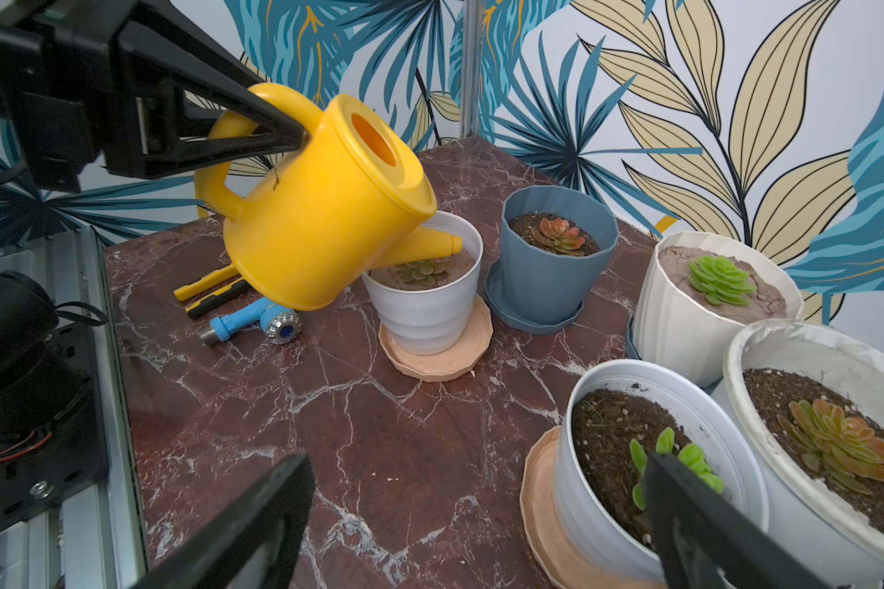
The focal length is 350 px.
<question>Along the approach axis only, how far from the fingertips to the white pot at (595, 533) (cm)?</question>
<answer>Around 7 centimeters forward.</answer>
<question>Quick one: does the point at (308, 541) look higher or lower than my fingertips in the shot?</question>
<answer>In the shot, the point at (308, 541) appears lower than the fingertips.</answer>
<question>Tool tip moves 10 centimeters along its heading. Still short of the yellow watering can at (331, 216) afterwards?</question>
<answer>Yes.</answer>
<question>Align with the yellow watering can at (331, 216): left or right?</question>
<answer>Left!</answer>
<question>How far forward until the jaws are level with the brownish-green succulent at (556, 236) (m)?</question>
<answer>Estimated 0.32 meters.</answer>
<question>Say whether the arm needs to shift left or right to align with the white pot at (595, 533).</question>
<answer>Going by the photo, right.</answer>
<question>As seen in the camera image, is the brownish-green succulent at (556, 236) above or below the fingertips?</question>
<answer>The brownish-green succulent at (556, 236) appears above the fingertips in the camera image.</answer>
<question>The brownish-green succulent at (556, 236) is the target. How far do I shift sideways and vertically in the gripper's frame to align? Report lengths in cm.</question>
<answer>It's 9 centimeters right and 6 centimeters down.</answer>
